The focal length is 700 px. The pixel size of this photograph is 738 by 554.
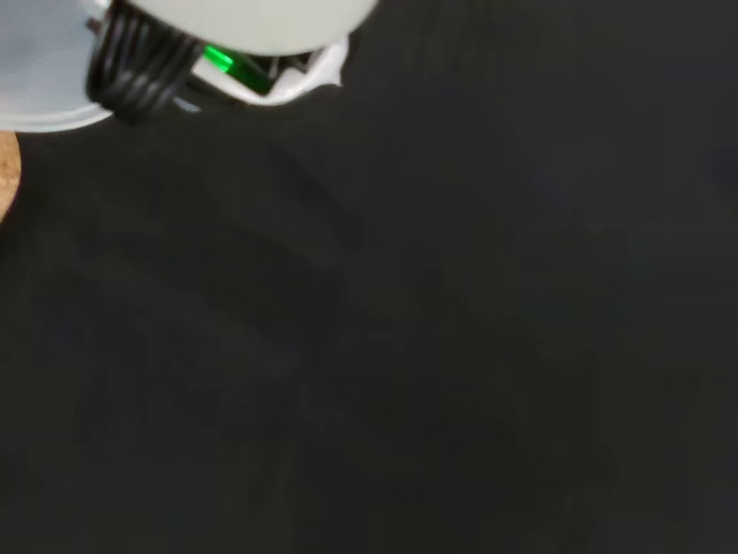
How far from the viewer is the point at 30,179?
0.306 metres

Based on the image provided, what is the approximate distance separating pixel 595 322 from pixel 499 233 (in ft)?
0.351

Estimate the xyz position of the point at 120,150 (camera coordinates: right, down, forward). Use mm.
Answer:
(-118, -60, 333)

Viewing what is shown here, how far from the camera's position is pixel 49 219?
306mm

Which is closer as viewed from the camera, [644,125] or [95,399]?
[95,399]

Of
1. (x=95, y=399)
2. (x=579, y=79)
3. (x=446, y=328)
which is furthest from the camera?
(x=579, y=79)

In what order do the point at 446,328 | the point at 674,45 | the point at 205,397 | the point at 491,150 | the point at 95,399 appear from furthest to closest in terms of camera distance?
the point at 674,45 → the point at 491,150 → the point at 446,328 → the point at 205,397 → the point at 95,399

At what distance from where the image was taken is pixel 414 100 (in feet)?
1.514

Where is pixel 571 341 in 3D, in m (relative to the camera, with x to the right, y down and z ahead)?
(0.140, 0.044, 0.497)

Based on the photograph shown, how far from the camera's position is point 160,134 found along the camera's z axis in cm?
34.7

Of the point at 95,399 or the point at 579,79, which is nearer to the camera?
the point at 95,399

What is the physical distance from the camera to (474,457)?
418 millimetres

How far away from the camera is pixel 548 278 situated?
0.499 metres

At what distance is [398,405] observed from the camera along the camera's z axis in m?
0.394

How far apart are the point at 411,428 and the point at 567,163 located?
0.869 ft

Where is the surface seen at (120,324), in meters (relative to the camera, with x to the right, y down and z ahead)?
(-0.111, 0.021, 0.314)

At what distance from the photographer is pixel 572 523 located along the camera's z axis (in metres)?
0.452

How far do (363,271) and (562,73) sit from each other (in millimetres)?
283

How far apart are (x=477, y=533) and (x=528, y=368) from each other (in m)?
0.113

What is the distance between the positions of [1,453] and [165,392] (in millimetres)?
68

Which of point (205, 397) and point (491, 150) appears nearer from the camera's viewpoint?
point (205, 397)

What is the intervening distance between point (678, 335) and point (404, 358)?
11.44 inches

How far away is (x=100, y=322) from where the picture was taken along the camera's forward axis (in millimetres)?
309
